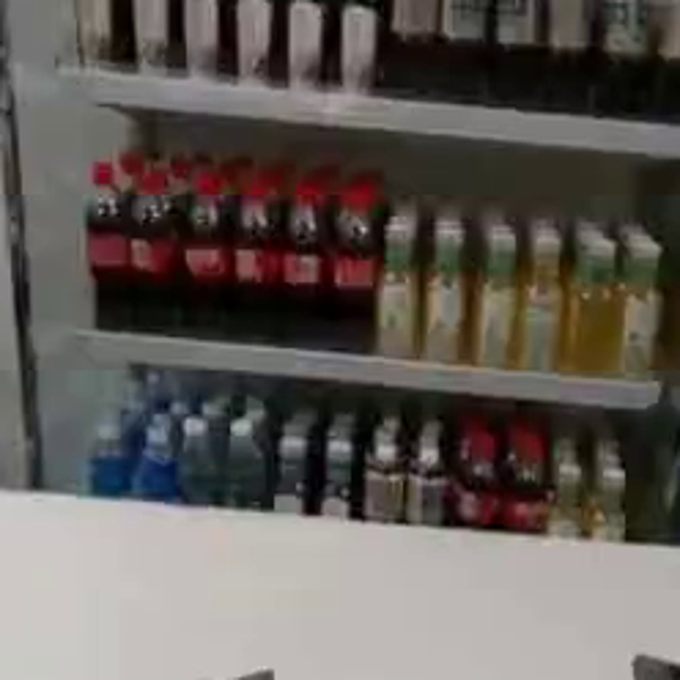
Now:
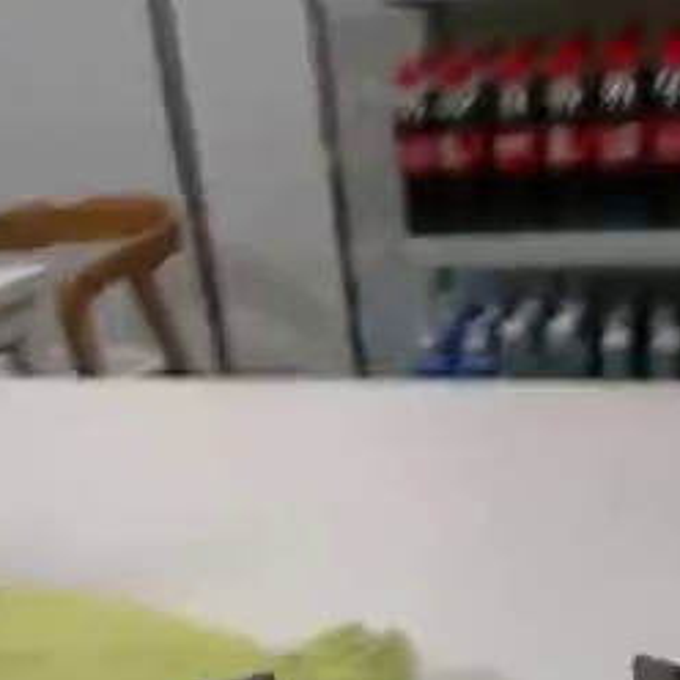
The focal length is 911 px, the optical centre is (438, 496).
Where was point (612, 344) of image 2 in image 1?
[290, 448]
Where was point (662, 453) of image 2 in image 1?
[257, 578]
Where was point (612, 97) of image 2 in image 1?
[298, 226]
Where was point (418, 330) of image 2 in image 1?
[99, 421]
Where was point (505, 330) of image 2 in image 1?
[188, 427]
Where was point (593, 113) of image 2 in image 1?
[280, 239]
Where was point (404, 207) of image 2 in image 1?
[92, 299]
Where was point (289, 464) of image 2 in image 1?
out of view
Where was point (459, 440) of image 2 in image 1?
[75, 555]
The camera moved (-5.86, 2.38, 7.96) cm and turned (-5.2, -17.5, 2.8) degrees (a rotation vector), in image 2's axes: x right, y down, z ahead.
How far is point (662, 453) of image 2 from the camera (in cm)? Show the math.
In image 1: (257, 578)
Lens distortion: small
With the camera's turn undone = (257, 578) rotated by (5.2, 17.5, -2.8) degrees = (540, 496)
Shift in x = 540 - 662 = -122 px
Pixels from centre = 540 - 438 = 102 px
Depth = (focal length · move right - pixels from centre · move ahead) / shift = (911 · (-5.86) - 102 · 7.96) / (-122) = (-5338.46 - 811.92) / (-122) = -6150.38 / (-122) = 50.4 cm
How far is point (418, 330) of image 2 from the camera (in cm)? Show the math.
In image 1: (99, 421)
Lens distortion: small
With the camera's turn undone = (99, 421) rotated by (5.2, 17.5, -2.8) degrees = (385, 353)
Shift in x = 385 - 418 = -33 px
Pixels from centre = 385 - 438 = -53 px
Depth = (focal length · move right - pixels from centre · move ahead) / shift = (911 · (-5.86) - (-53) · 7.96) / (-33) = (-5338.46 - (-421.88)) / (-33) = -4916.58 / (-33) = 149.0 cm
